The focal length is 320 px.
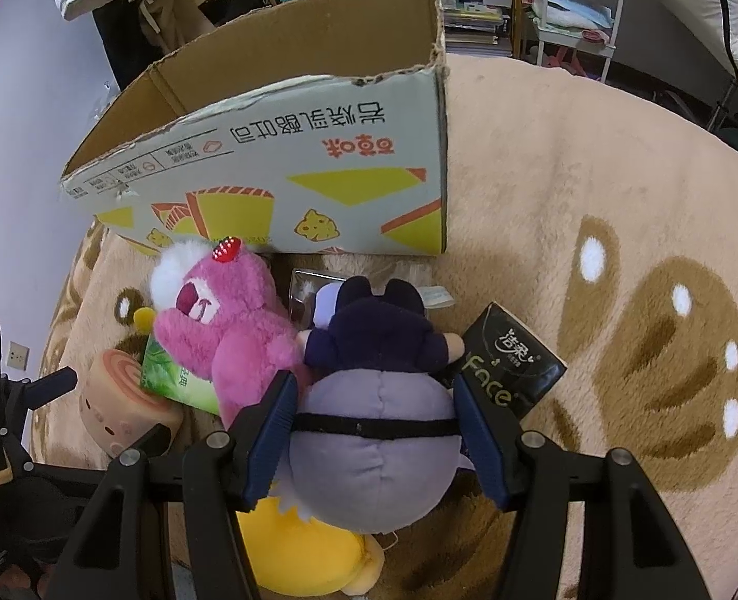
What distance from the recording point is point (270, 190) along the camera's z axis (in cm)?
13.6

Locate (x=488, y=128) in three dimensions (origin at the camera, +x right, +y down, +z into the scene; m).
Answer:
(0.090, -0.130, 0.206)

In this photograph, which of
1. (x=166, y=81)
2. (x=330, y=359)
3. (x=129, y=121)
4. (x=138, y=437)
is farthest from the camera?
(x=166, y=81)

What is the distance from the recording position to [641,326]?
138 mm

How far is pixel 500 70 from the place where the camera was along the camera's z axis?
23.3cm

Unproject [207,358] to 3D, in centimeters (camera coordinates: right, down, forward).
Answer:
(-7.1, 2.6, 12.7)

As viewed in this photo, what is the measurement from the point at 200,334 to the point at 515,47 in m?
1.016

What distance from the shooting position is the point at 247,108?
0.092 meters

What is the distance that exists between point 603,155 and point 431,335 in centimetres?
20.6

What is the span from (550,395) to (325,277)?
5.53 inches

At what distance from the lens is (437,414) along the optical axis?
102mm

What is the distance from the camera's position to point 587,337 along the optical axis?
14.6 centimetres

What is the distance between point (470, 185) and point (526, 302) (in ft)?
0.278

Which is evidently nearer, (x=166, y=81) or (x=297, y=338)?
(x=297, y=338)

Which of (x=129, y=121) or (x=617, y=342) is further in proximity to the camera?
(x=129, y=121)

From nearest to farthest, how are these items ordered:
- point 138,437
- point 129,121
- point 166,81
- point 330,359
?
point 330,359, point 138,437, point 129,121, point 166,81

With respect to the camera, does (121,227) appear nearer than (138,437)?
No

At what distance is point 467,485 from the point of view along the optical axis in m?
0.135

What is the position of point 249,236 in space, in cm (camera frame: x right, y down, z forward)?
(-7.0, -3.7, 17.7)

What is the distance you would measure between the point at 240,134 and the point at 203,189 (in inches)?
1.91

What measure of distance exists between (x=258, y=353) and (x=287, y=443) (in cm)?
3.8

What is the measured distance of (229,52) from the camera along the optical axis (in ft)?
0.597

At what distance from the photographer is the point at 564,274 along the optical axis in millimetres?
159
